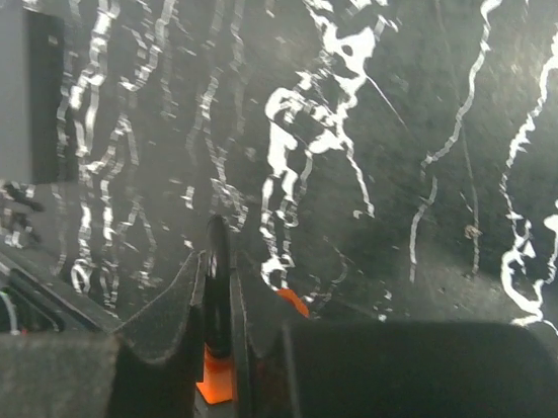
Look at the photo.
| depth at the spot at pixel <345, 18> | 23.6 centimeters |
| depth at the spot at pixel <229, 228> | 29.6 centimeters |
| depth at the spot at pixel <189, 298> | 9.8 centimeters |
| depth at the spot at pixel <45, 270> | 44.3 centimeters |
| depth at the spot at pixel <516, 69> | 20.0 centimeters |
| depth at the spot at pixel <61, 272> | 42.5 centimeters |
